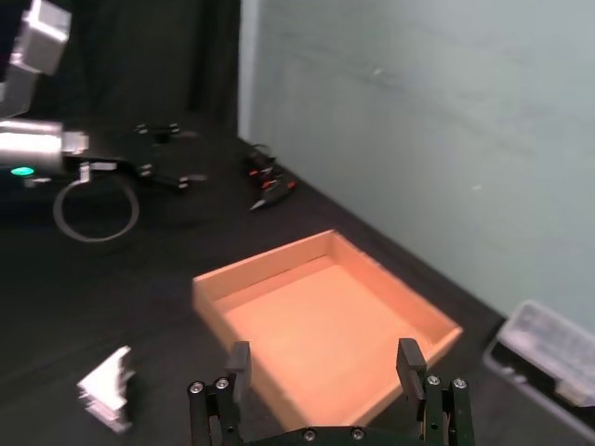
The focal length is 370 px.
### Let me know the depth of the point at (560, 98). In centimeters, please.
59.3

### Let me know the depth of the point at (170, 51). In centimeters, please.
92.2

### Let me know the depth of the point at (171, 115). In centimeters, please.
85.8

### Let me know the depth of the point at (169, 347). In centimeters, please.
34.5

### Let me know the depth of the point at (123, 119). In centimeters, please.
80.0

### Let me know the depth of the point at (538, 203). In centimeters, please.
65.3

